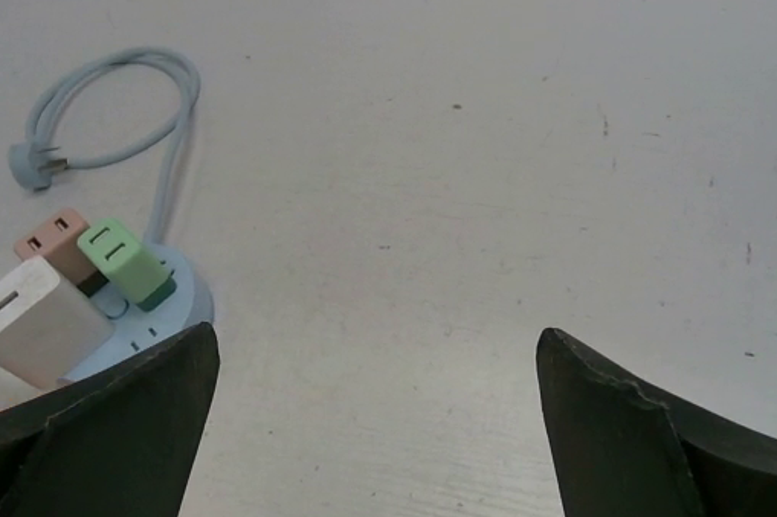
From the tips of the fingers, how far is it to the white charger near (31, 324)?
248 mm.

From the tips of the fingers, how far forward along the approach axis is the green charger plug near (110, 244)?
142 mm.

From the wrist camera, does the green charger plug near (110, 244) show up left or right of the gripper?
Left.

